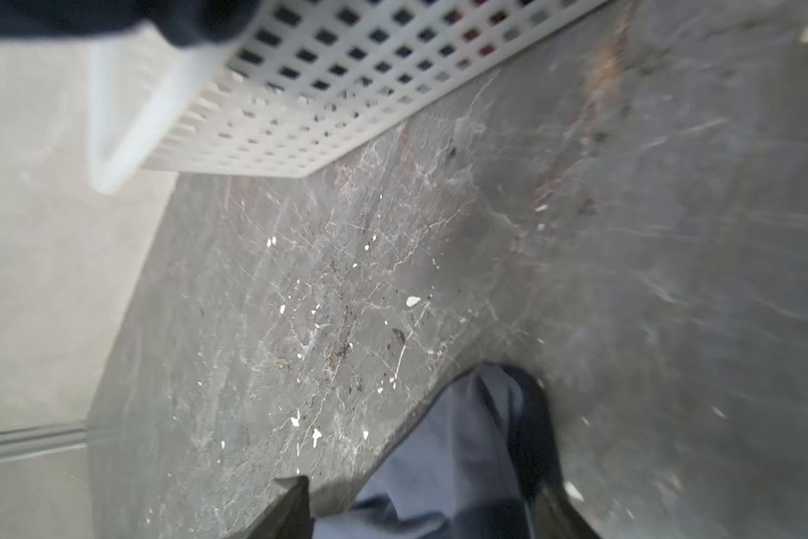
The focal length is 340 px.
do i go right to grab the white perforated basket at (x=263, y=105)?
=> no
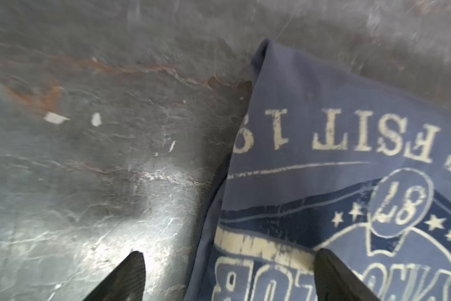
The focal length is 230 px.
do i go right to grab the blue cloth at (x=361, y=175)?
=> yes
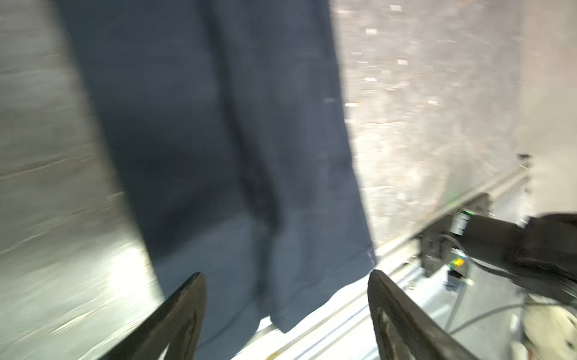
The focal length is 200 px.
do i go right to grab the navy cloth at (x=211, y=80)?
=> no
